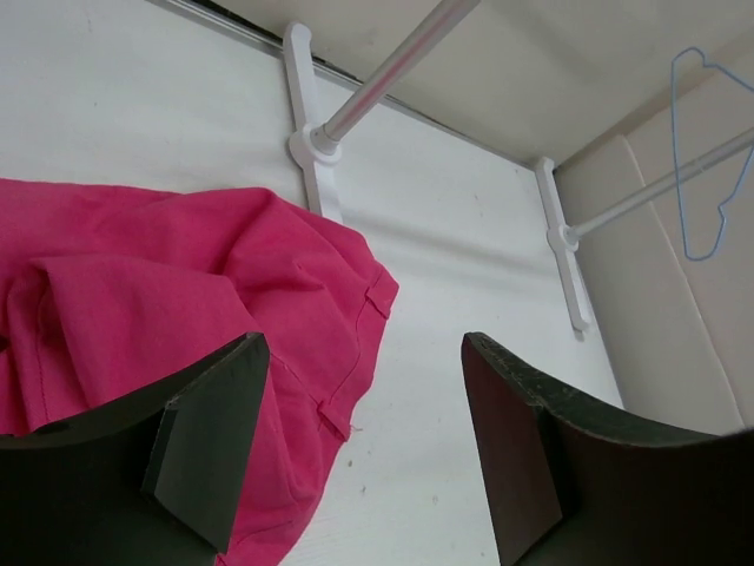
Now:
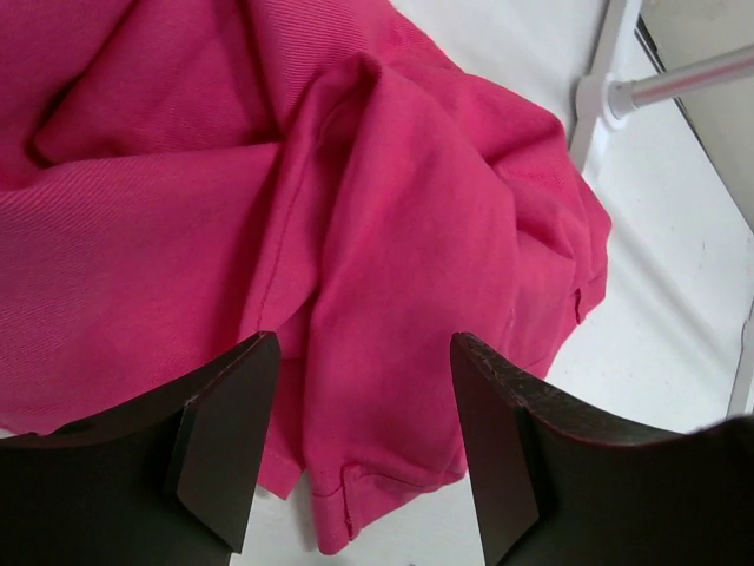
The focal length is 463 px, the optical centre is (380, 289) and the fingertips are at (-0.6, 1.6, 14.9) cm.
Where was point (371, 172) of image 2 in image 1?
[86, 334]
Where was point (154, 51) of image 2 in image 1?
out of view
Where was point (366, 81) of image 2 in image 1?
[47, 275]
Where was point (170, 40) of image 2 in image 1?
out of view
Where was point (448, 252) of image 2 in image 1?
[188, 352]
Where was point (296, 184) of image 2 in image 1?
[36, 370]
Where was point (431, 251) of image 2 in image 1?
[174, 357]
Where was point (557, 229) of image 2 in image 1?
[298, 274]
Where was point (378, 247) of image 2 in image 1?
[131, 375]
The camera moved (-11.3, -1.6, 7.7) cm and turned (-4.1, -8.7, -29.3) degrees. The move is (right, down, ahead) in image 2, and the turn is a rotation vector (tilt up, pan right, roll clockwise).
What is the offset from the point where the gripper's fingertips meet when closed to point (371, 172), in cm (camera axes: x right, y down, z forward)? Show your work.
Match in image 1: (86, 334)
Lens distortion: small
Without the rotation = (86, 334) rotated by (4.1, 8.7, 29.3) degrees = (195, 178)
Parallax in x = 195 - 371 = -176 px
Pixels from centre = 195 - 380 = -185 px
Depth = (focal length * move right - pixels from centre * move ahead) / parallax = (463 * (-11.3) - (-185) * 7.7) / (-176) = (-5231.9 - (-1424.5)) / (-176) = -3807.4 / (-176) = 21.6 cm
Right of the camera = (x - centre x) * depth / focal length = (371 - 380) * 21.6 / 463 = -0.4 cm
Down from the camera = (y - centre y) * depth / focal length = (172 - 289) * 21.6 / 463 = -5.5 cm
From the fingertips = (right, down, depth) - fingertips = (-0.4, -5.5, 21.6) - (-0.6, 1.6, 14.9) = (0.2, -7.1, 6.7) cm
Would closing now pinch that exact spot? no
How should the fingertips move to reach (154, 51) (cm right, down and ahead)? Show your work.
Match in image 1: out of view, so can't triangulate
Estimated depth ~ 18.1 cm
Right of the camera ~ -8.9 cm
Down from the camera ~ -9.5 cm
From the fingertips = (right, down, depth) - fingertips = (-8.9, -9.5, 18.1) - (-0.6, 1.6, 14.9) = (-8.3, -11.1, 3.2) cm
Would closing now pinch that exact spot? no
